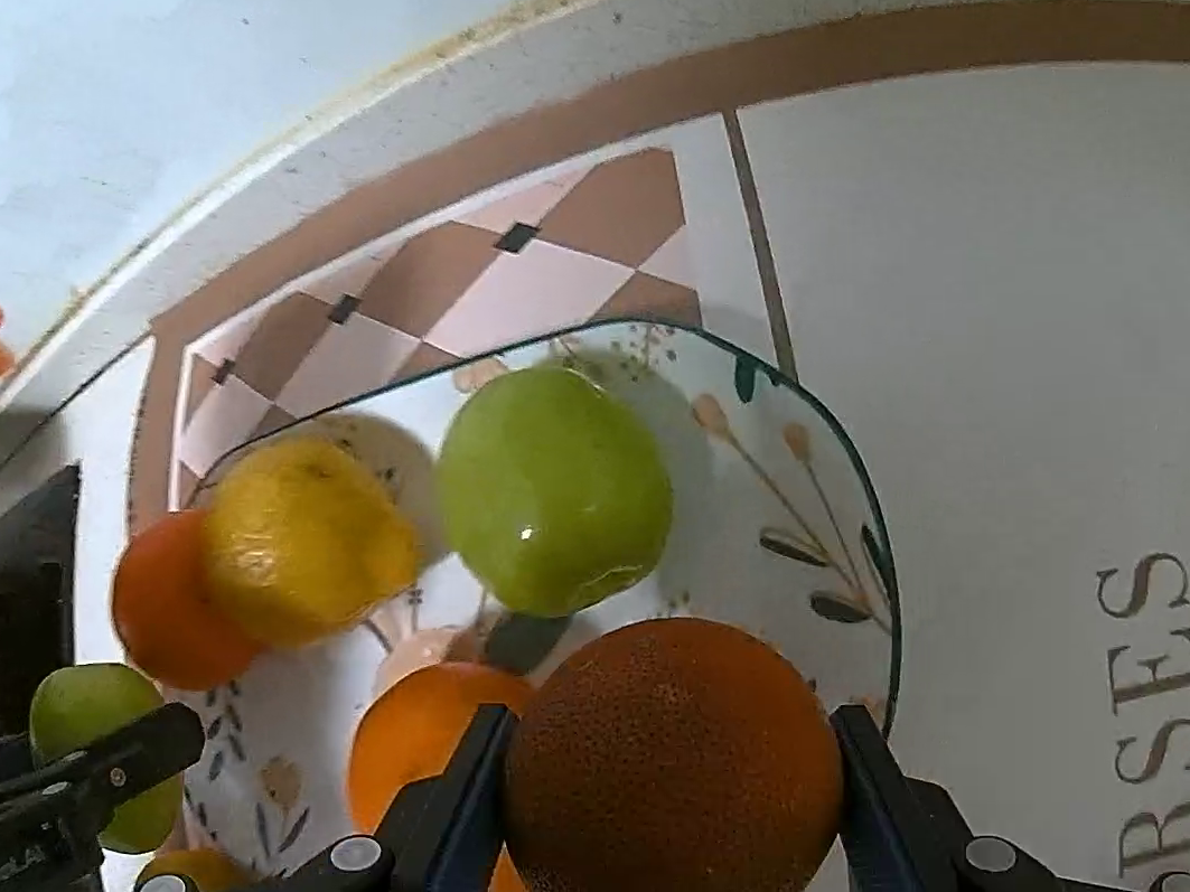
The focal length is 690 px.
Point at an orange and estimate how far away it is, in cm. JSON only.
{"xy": [174, 632], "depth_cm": 18.4}
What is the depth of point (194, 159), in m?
0.219
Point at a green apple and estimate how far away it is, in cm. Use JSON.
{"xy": [553, 481], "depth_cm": 14.7}
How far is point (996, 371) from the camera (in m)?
0.175
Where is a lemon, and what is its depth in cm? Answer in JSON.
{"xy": [305, 542], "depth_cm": 16.7}
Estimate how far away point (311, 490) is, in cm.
16.9
